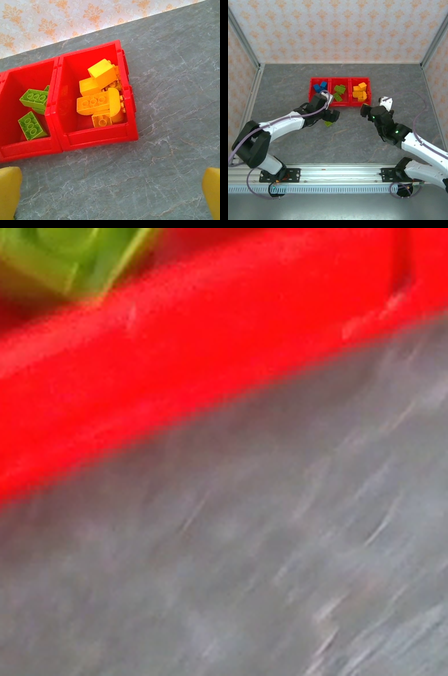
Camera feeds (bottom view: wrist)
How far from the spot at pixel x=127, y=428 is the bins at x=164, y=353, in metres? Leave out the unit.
0.015
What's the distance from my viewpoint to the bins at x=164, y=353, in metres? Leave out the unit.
0.165
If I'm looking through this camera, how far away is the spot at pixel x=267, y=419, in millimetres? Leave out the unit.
208
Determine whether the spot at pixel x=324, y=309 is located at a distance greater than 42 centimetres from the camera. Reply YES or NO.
NO
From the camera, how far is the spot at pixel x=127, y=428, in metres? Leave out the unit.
0.167
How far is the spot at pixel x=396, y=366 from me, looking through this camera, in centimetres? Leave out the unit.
22.0
